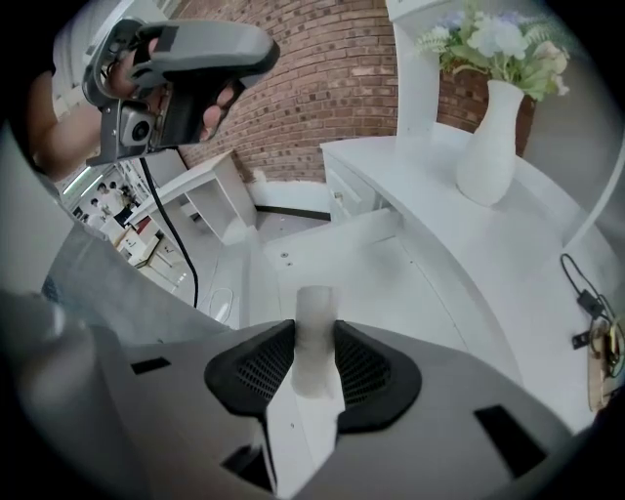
How far do you reckon the surface at <297, 285> is from the surface at <248, 255>? ~11.9 centimeters.
Find the depth of the surface at <343, 137>. ~81.7 centimeters.
At what distance from the camera does the surface at <413, 306> appear? ~21.8 centimeters.
What's the camera depth reading for the surface at <248, 255>? ~20.9 centimeters.
Which sits in front relative to the camera, the surface at <425, 221> or the surface at <297, 285>? The surface at <425, 221>.
What is the true 3D distance from the surface at <343, 137> to the surface at <300, 220>? ~84.7 centimeters.
